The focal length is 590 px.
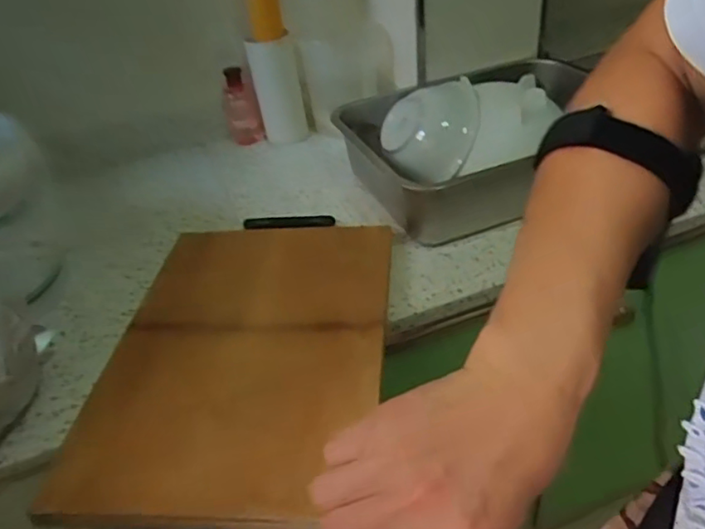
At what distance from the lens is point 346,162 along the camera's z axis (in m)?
0.921

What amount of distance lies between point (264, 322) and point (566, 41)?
845mm

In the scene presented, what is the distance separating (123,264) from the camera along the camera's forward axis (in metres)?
0.772

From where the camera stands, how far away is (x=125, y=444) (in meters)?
0.517

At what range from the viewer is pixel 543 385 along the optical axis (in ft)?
0.877

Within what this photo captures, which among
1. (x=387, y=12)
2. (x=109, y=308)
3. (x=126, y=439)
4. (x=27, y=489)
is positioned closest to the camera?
(x=126, y=439)

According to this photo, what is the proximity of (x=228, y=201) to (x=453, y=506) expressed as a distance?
677mm

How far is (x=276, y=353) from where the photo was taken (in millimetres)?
591

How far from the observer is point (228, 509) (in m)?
0.458

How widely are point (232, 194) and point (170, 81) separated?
268mm

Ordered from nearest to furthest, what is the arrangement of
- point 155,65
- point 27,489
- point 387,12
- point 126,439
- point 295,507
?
point 295,507, point 126,439, point 27,489, point 155,65, point 387,12

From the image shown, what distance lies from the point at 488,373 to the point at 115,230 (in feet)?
2.186

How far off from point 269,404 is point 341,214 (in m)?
0.327

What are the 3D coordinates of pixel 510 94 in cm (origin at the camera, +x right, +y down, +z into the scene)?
(20.7, -22.2, 77.8)

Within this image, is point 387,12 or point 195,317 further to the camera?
point 387,12

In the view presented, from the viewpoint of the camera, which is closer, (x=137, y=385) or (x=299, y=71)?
(x=137, y=385)

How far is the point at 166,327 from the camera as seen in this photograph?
62.8 centimetres

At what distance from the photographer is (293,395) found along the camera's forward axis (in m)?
0.550

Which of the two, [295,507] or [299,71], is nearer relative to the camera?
[295,507]

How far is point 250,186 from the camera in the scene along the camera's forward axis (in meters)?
0.878

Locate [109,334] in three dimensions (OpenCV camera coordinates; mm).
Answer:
(-269, 78, 659)

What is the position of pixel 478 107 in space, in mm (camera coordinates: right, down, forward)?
(165, -205, 775)

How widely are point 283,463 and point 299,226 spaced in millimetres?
353
